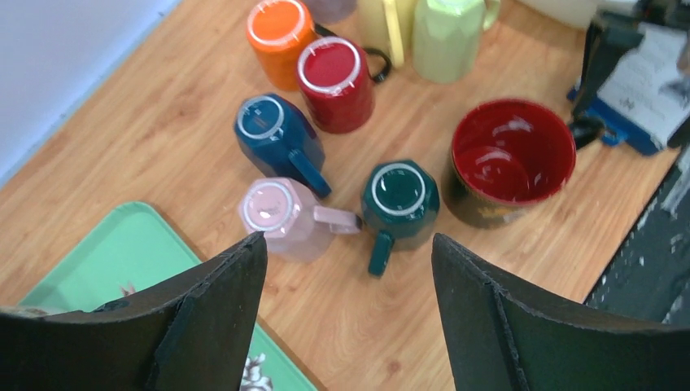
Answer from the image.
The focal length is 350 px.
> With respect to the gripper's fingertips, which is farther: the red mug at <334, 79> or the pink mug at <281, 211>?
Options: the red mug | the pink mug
the red mug
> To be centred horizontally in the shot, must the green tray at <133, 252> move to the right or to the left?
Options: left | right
right
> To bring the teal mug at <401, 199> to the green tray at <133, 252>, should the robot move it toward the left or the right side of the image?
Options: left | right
left
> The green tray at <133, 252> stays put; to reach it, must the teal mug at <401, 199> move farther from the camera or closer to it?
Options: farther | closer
farther
